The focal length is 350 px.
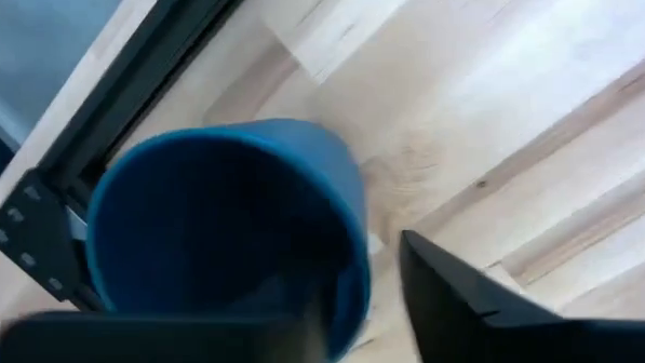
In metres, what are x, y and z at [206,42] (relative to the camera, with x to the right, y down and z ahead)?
(-0.059, -0.071, 0.180)

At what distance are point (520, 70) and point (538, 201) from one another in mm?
65

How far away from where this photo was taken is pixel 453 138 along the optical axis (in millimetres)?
172

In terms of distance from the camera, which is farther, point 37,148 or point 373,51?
point 37,148

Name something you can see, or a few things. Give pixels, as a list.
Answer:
- smaller blue cup (227, 224)

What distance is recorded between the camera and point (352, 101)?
17.6cm

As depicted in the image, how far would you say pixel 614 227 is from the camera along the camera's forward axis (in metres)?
0.169

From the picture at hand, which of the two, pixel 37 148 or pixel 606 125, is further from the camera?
pixel 37 148

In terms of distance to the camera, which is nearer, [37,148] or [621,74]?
[621,74]

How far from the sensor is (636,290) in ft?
0.578

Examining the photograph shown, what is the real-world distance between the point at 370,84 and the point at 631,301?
0.591 ft

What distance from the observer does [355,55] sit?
169mm

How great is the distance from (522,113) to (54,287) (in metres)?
0.296

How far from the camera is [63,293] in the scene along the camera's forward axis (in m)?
0.231

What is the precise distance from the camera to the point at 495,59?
0.519 feet

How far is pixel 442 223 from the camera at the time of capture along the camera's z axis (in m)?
0.185

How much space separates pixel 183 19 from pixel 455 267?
168 millimetres

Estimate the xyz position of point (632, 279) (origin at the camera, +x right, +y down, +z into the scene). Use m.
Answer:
(0.162, 0.051, 0.175)
